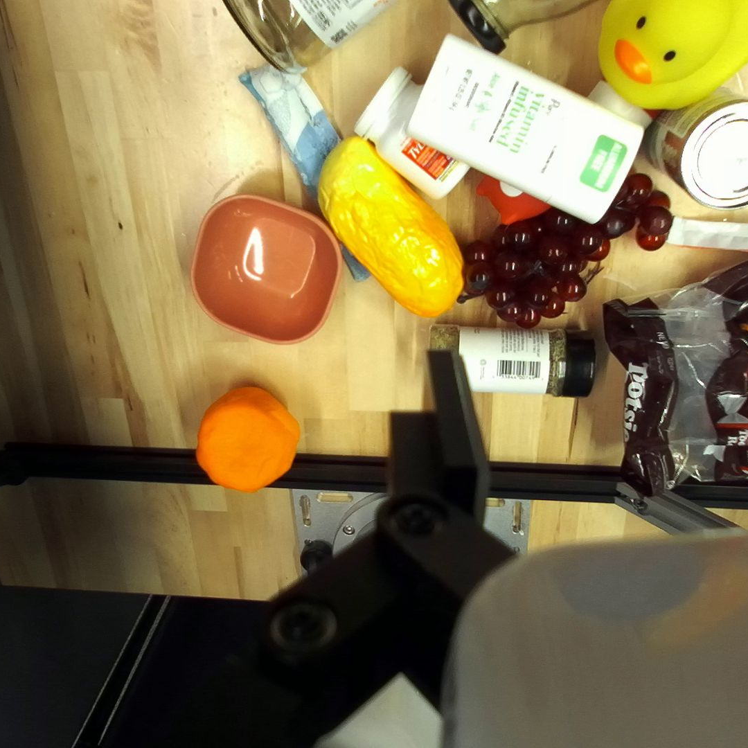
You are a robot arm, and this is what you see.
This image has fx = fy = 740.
For the pink bowl, the width is 9.5 cm.
Measured point to point, the spice jar at (514,359) and the pink bowl at (265,273) are 17.5 cm apart.
The estimated depth of the spice jar at (514,359) from the camera is 46.8 cm.
